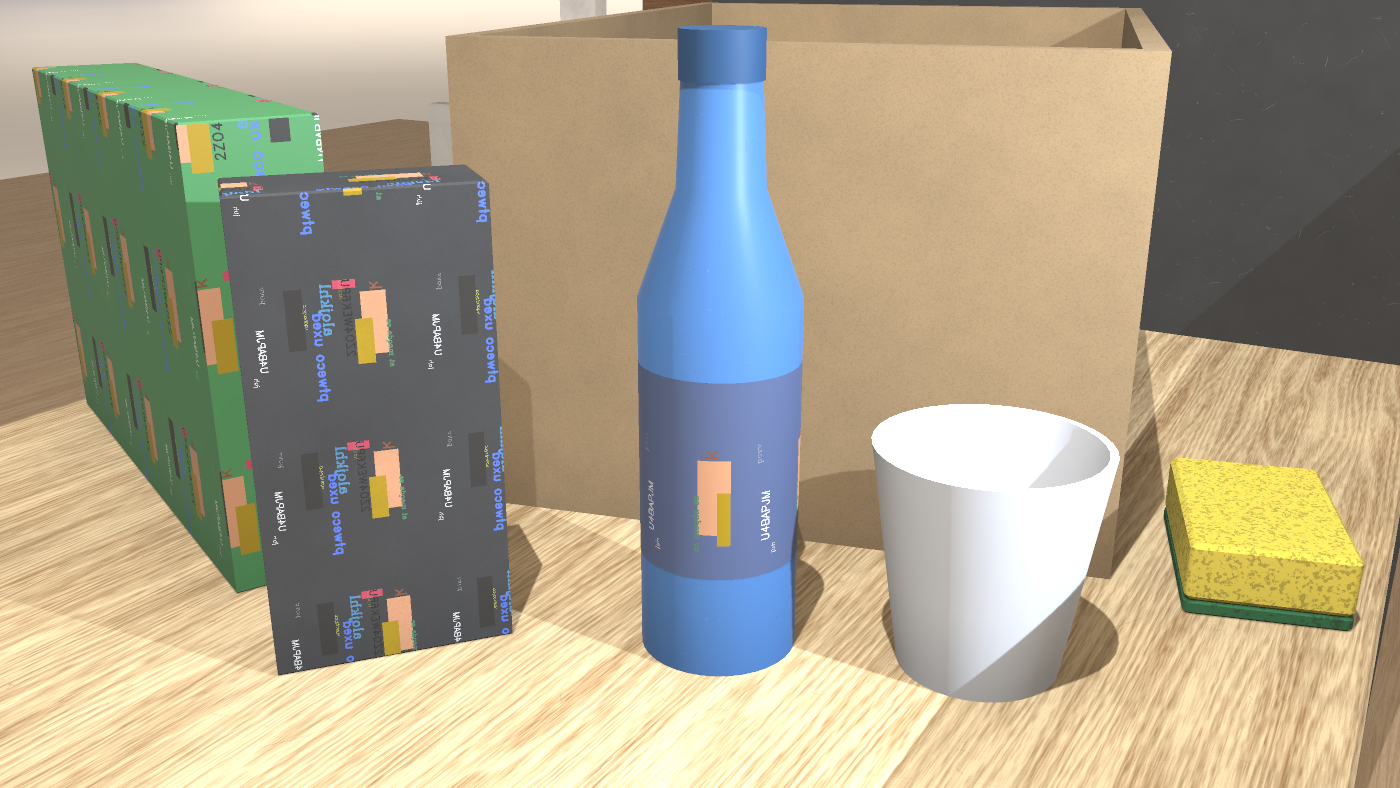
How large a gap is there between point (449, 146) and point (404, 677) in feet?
9.683

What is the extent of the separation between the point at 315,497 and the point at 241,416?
0.261ft

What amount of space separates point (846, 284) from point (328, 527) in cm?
23.2

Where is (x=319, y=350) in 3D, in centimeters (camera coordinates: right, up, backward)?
(-13.2, 1.5, -44.6)

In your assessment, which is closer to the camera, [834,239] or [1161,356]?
[834,239]

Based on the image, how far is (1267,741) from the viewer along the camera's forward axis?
0.439 m

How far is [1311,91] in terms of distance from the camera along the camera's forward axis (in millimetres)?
1089

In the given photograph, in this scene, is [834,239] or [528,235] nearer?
[834,239]

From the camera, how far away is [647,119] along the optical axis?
0.546 meters

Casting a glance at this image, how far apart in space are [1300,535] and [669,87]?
1.042 feet

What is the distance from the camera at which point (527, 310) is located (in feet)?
1.940

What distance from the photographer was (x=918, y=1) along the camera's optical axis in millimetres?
1237

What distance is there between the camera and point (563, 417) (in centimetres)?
60.4

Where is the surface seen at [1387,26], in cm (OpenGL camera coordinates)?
(56.1, 30.0, -104.8)

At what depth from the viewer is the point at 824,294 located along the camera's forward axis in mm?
549

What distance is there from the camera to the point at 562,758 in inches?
16.91

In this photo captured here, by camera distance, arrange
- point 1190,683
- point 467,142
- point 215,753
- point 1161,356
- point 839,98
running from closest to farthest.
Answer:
point 215,753
point 1190,683
point 839,98
point 467,142
point 1161,356
